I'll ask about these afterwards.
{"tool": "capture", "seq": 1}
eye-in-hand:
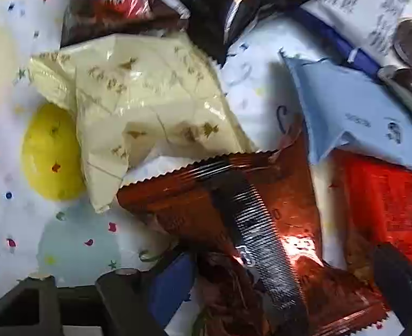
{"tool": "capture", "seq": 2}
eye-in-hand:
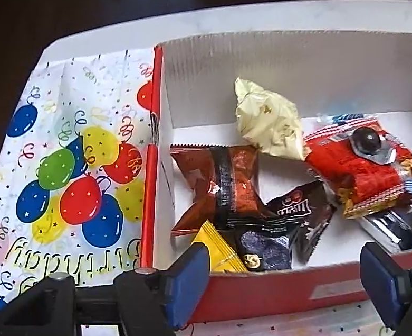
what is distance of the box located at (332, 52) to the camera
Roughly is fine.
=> Around 35 cm
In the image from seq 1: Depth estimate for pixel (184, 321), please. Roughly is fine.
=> Around 18 cm
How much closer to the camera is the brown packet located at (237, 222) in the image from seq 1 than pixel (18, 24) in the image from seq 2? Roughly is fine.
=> 186 cm
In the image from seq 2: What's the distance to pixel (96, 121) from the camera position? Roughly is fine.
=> Around 43 cm
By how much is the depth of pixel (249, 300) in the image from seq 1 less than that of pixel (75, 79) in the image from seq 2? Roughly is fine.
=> 33 cm
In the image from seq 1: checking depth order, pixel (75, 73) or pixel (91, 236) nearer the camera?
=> Pixel (75, 73)
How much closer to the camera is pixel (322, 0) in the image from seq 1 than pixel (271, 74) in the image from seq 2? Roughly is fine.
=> 18 cm
